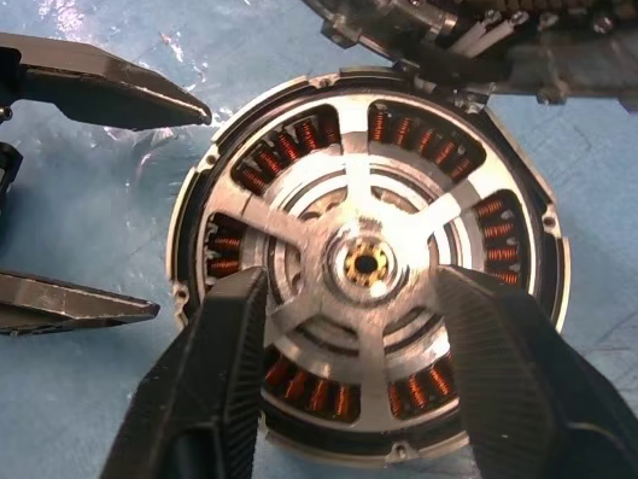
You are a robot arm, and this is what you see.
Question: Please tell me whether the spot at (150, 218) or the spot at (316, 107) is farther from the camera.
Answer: The spot at (150, 218) is the farther one.

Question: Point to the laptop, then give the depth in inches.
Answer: The camera can't see the laptop from here.

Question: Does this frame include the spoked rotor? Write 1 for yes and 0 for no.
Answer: 1

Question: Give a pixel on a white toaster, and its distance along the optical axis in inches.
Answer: No white toaster in view, so I can't say.

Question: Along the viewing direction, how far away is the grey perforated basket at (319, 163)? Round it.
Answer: I don't see a grey perforated basket.

